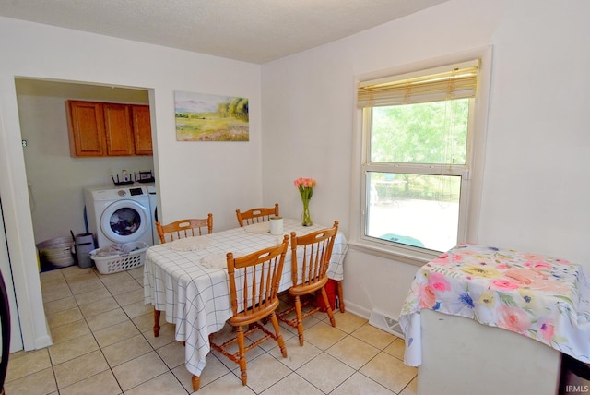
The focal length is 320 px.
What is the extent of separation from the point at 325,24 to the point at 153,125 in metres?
1.74

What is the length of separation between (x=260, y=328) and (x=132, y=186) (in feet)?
8.85

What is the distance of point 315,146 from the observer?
300 cm

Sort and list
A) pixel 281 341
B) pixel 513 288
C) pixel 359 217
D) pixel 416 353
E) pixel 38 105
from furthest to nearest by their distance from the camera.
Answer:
pixel 38 105 > pixel 359 217 > pixel 281 341 > pixel 416 353 > pixel 513 288

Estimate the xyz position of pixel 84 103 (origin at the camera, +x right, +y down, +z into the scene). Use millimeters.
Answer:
(-2595, -1153, 3953)

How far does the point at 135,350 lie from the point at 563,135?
3014 mm

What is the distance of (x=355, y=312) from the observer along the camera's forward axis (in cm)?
281

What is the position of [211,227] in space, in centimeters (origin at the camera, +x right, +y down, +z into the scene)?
(-73, 26, 282)

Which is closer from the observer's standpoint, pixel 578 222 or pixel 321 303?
pixel 578 222

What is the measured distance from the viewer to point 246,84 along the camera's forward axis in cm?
344

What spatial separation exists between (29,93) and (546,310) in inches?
200

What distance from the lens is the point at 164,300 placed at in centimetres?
214

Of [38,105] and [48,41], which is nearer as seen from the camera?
[48,41]

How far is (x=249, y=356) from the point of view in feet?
7.41

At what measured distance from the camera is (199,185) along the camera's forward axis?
3.21 metres

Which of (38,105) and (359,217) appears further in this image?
(38,105)

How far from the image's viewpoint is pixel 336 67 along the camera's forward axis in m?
2.73

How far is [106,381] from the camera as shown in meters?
2.01

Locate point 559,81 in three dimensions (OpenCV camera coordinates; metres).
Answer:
(1.38, -0.61, 1.68)

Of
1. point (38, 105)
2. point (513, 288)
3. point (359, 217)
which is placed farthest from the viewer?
point (38, 105)

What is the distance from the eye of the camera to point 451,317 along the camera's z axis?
1524mm

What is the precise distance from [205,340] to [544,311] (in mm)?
1633

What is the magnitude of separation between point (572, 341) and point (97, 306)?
3406 mm
